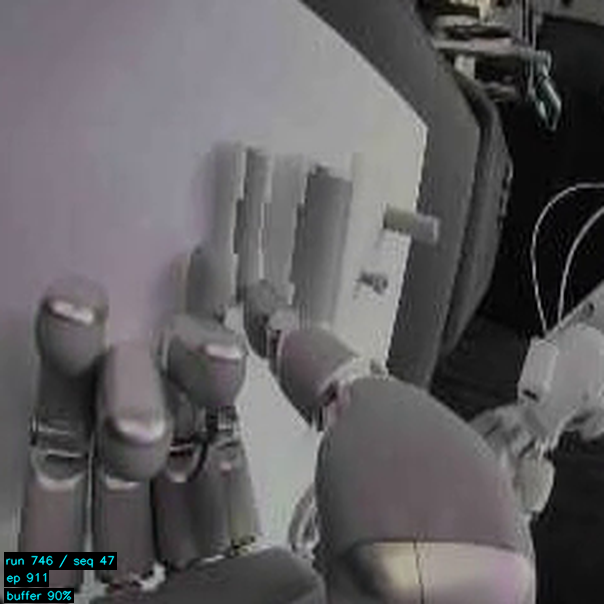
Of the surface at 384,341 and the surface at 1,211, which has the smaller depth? The surface at 1,211
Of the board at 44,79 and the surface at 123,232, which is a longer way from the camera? The surface at 123,232
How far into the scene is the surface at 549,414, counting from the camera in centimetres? 32.2cm
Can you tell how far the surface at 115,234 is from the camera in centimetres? 10.7cm
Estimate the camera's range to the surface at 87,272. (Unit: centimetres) 10.0cm
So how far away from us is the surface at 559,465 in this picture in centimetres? 124.3cm
